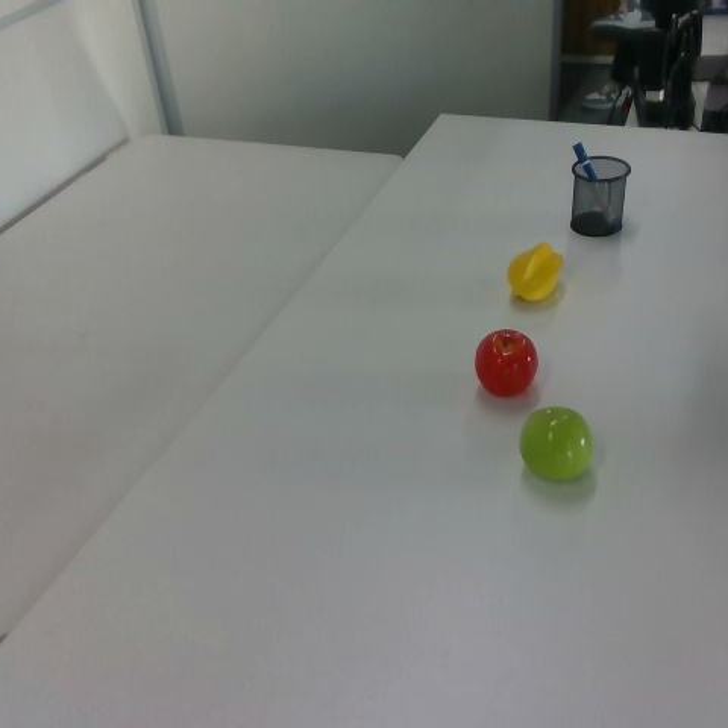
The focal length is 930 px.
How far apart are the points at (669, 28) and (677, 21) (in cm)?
1.4
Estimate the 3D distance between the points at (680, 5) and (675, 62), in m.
0.06
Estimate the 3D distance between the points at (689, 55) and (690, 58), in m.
0.006
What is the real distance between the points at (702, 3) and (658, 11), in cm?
4.6
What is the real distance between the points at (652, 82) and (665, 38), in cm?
4.6
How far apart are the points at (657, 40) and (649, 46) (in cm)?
1.0
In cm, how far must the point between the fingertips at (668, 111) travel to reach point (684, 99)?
4.4
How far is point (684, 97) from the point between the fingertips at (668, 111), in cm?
4.4
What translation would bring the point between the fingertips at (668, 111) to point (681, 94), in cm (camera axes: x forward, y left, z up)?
2.6, -2.4, 2.7
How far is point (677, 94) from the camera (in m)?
1.10
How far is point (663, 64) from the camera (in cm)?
98.3
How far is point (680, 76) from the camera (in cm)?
109.0
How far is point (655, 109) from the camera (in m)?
1.02
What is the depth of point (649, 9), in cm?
99.7
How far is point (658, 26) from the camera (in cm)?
99.6
